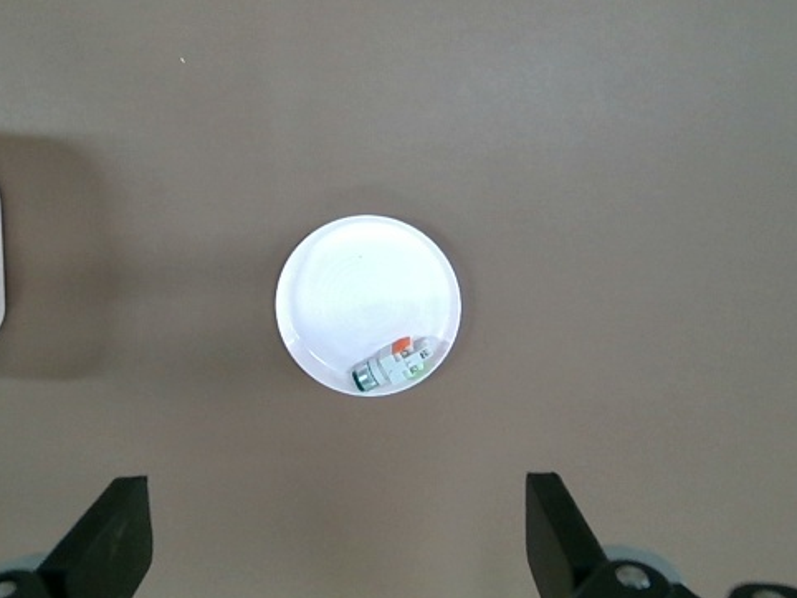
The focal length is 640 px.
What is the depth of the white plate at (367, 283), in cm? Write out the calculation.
Actual size ≈ 18.4 cm
Opposite edges: (304, 370), (432, 241)
Size in the image = √((432 - 304)² + (370 - 241)²) = 182 px
Depth = focal length × actual size / size in the image = 640 × 18.4 / 182 = 64.7 cm
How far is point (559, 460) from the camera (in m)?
0.668
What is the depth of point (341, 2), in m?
0.611
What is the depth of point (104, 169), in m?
0.646
